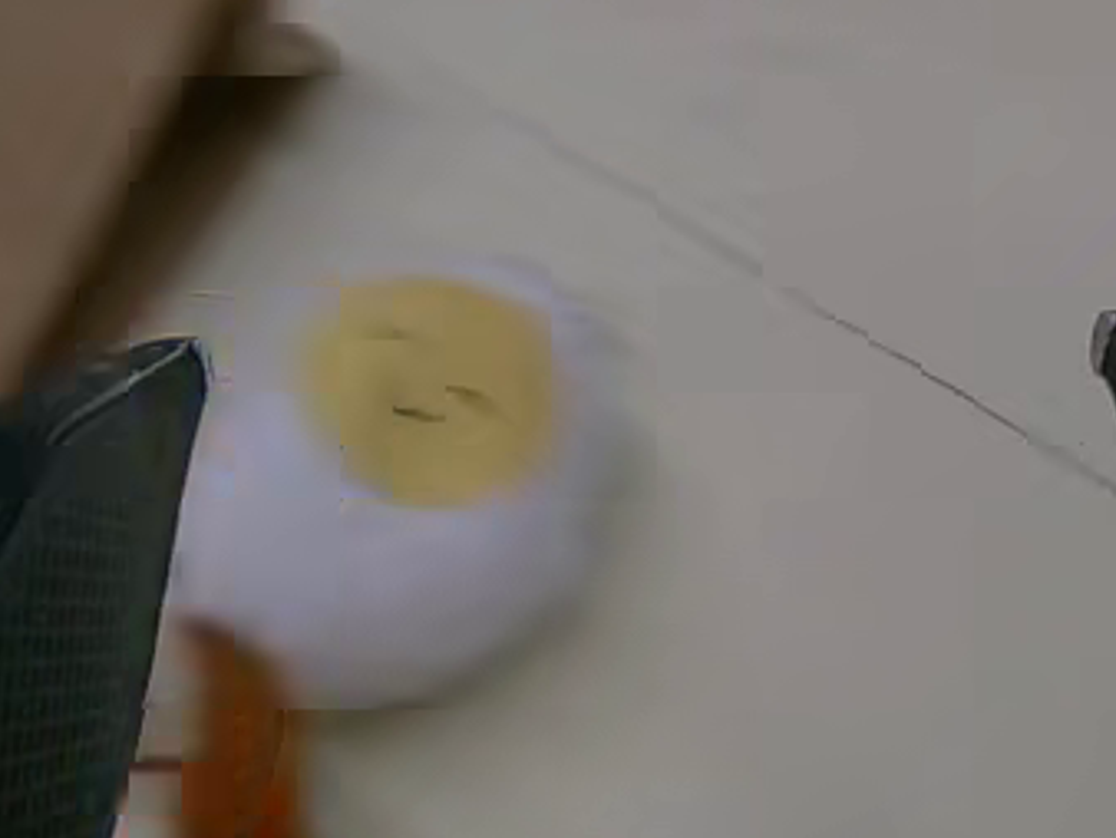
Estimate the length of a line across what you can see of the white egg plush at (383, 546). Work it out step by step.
Real size ≈ 7.4 cm
Opposite edges: (347, 706), (446, 268)
Size in the image = sqrt((446 - 347)^2 + (706 - 268)^2) = 449 px
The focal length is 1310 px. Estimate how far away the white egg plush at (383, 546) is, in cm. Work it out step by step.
Depth = focal length * real size / size in the image = 1310 * 7.4 / 449 = 21.6 cm
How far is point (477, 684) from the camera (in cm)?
21.8
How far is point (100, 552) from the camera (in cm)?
7.9
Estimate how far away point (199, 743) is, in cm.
17.7
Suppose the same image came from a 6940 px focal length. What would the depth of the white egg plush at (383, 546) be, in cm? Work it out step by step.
Depth = focal length * real size / size in the image = 6940 * 7.4 / 449 = 114.4 cm
